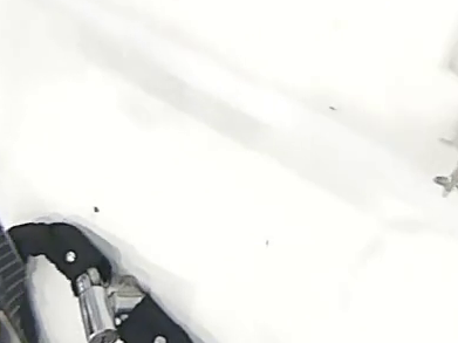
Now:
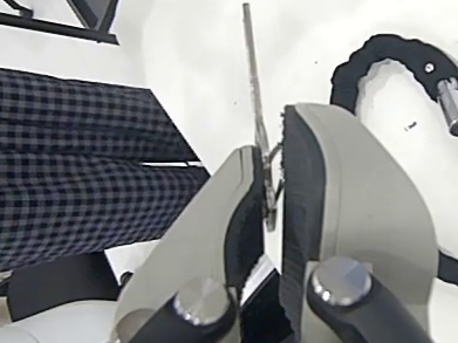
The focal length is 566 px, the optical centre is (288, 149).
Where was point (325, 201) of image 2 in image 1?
moved
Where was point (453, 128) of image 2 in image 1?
[100, 339]
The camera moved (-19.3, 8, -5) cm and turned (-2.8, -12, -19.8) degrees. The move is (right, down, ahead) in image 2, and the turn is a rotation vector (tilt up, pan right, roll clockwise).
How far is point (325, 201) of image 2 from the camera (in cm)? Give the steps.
In image 1: it moved, so can't triangulate
Depth: about 10.2 cm
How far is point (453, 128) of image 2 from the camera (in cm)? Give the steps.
In image 1: (100, 339)
Lens distortion: small
With the camera's turn undone = (100, 339) rotated by (2.8, 12, 19.8) degrees = (180, 250)
Parallax in x = 180 - 453 = -273 px
Pixels from centre = 180 - 288 = -108 px
Depth = (focal length * move right - pixels from centre * move ahead) / parallax = (566 * (-19.3) - (-108) * (-5)) / (-273) = (-10923.8 - 540) / (-273) = -11463.8 / (-273) = 42.0 cm
